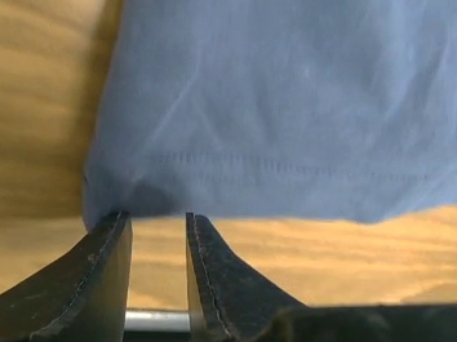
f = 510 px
**Question:** What's the fingertip-to-target distance if the target is the blue cloth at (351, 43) (mm)? A rough figure will do. Tell me briefly.
**Answer:** 76 mm away.

